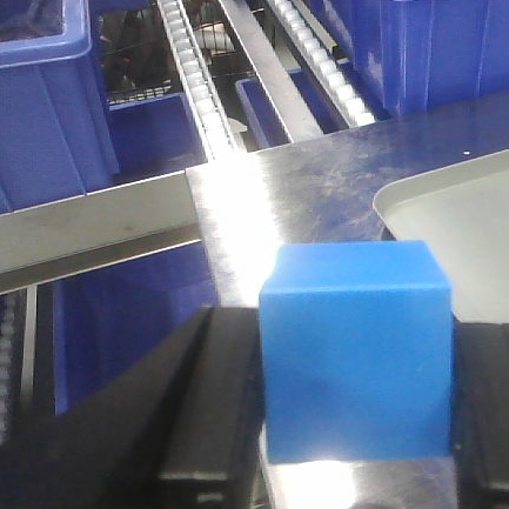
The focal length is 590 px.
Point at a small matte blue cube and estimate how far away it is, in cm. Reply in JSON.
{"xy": [356, 319], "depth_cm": 10.4}
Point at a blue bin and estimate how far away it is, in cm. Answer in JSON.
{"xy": [433, 38], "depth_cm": 56.6}
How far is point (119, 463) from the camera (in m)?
0.07
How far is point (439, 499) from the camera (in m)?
0.28
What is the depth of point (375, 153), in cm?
53.5
